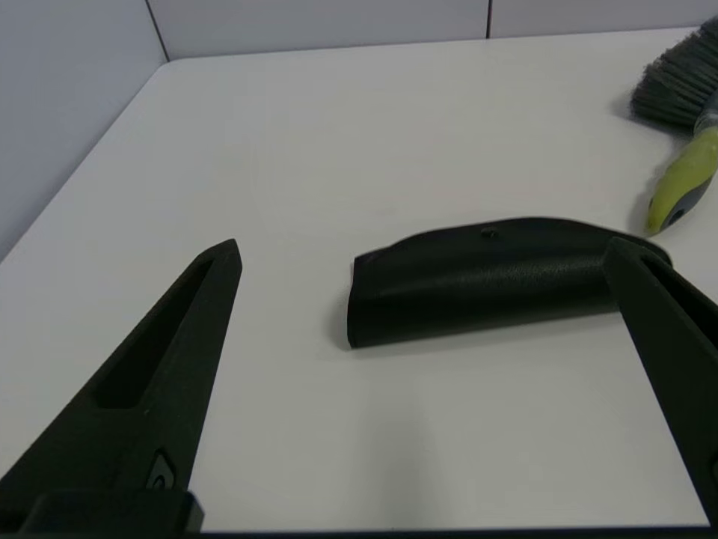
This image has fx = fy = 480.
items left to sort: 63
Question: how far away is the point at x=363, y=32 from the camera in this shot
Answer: around 23.4 inches

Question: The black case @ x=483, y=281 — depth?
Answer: around 9.6 inches

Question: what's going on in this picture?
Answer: a dark gripper is open over a white table with a folded black item in the middle and a green-handled brush off to the right.

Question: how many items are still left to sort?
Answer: 63 items

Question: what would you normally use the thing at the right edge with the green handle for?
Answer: sweeping or scrubbing things clean

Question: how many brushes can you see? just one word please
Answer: one

